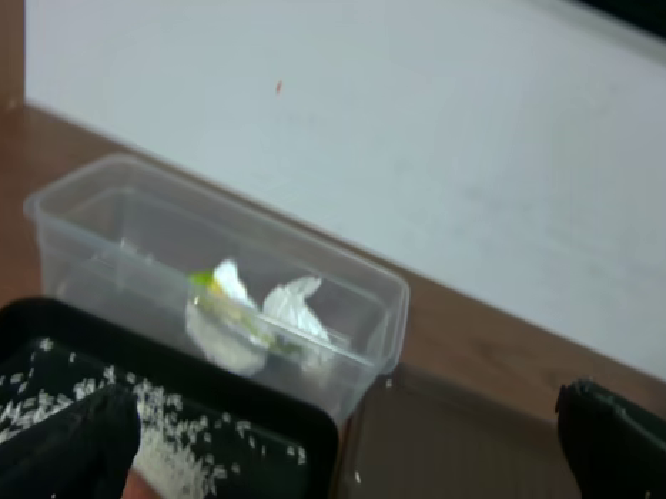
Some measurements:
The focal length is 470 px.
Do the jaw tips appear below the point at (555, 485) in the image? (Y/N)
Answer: N.
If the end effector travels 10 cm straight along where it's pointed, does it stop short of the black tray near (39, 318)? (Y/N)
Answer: Y
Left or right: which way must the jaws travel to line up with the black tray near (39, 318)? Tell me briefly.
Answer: My answer: left.
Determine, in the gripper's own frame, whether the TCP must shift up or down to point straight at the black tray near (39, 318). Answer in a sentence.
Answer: Move down.
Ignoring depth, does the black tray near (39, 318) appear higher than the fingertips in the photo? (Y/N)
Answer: Y.
